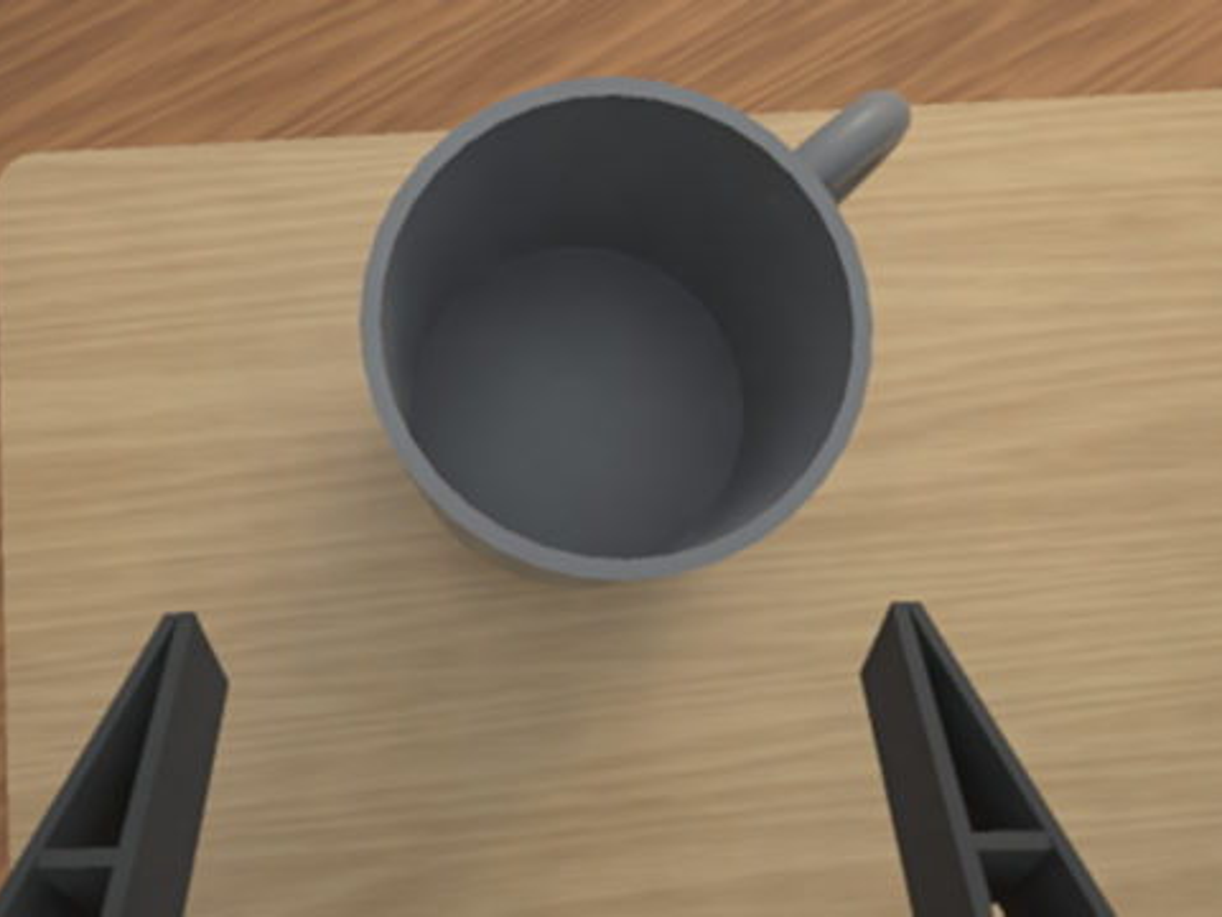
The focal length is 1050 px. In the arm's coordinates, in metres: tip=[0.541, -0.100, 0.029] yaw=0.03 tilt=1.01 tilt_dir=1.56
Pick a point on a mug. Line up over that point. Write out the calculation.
Mug: pixel (622, 324)
Spot straight below the gripper: (517, 623)
Offset right in the picture ≈ 0.024 m
Offset up in the picture ≈ 0.065 m
Picture right, in the arm's axes = (cos(yaw), sin(yaw)) = (cos(0.03), sin(0.03)) = (1.000, 0.030)
Picture up, in the arm's axes = (-sin(yaw), cos(yaw)) = (-0.030, 1.000)
Move = offset right · picture right + offset up · picture up = 0.024 · (1.000, 0.030) + 0.065 · (-0.030, 1.000) = (0.022, 0.066) m
Target = tip + move = (0.541, -0.100) + (0.022, 0.066) = (0.563, -0.034) m
Distance to move = √(0.022² + 0.066²) = 0.070 m
Lined up already (within 0.02 m)? 0.070 ≥ 0.02, so no
